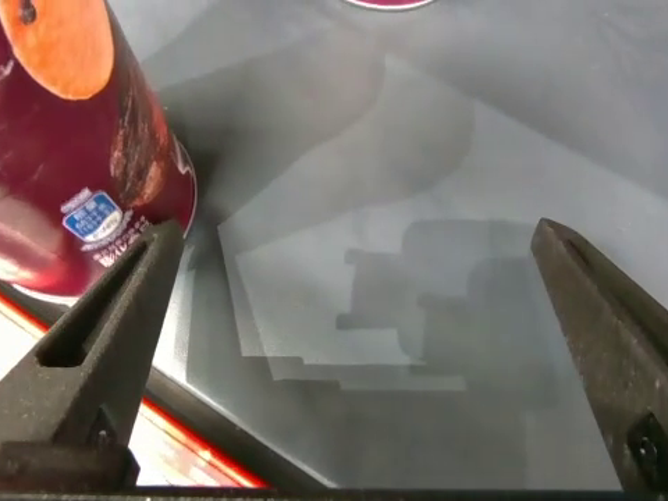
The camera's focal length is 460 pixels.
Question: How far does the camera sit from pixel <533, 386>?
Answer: Approximately 5.5 inches

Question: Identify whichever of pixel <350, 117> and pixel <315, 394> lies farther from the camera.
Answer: Pixel <350, 117>

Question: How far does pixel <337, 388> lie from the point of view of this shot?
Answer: Approximately 5.3 inches

